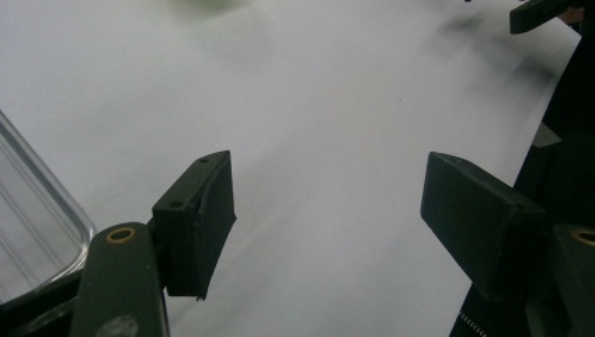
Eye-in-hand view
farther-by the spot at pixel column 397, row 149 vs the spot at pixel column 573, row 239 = 6.5 inches
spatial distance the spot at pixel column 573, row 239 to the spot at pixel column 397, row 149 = 6.6 inches
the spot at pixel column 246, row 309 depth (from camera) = 5.9 inches
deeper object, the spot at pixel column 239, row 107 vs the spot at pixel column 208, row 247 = the spot at pixel column 239, row 107
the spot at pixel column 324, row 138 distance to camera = 8.4 inches
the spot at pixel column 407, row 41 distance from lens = 11.7 inches
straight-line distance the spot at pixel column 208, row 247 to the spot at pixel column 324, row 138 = 5.7 inches
